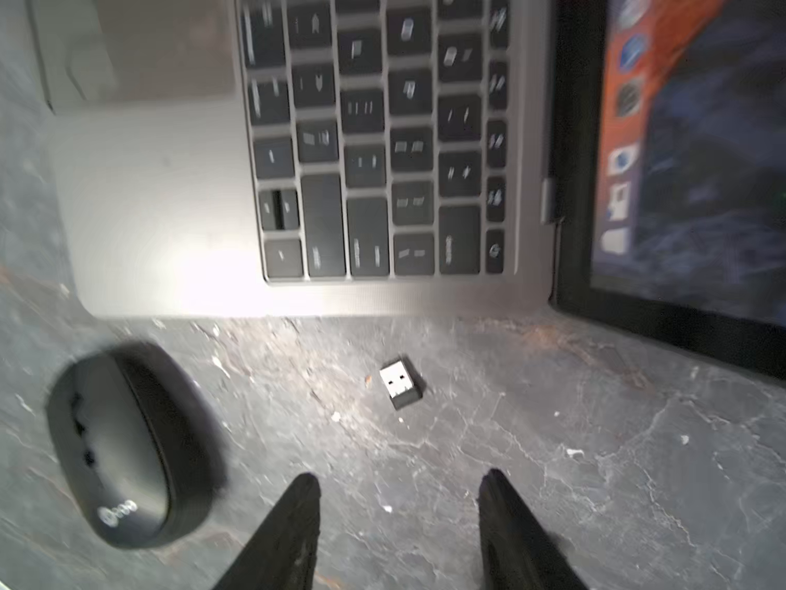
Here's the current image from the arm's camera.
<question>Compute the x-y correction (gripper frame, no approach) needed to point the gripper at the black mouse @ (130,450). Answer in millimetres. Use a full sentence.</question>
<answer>In the tool frame, pointing the fingers straight at the black mouse @ (130,450) calls for a shift of 125 mm to the left and 41 mm down.</answer>
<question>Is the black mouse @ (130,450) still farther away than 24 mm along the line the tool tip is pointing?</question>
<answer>yep</answer>
